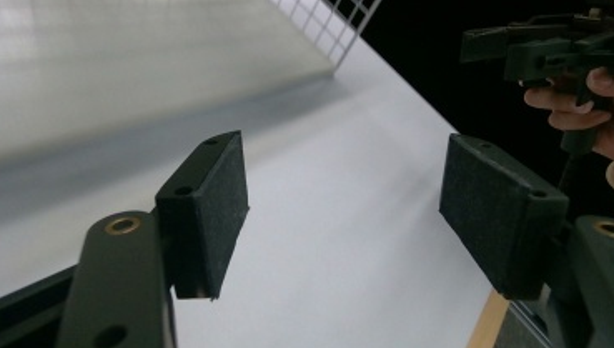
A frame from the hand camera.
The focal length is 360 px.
**How far back from the lens is the spot at (513, 49)? [millimetres] Digits only.**
226

**How far back from the lens is the spot at (405, 312)? [millimetres] Digits only.**
290

**How far back from the lens is the spot at (433, 227)? [millimetres] Digits only.**
368

**How far back from the lens is the spot at (495, 177)? [millimetres] Digits only.**
84

**How far back from the lens is the spot at (40, 164)? [millimetres] Digits only.**
235

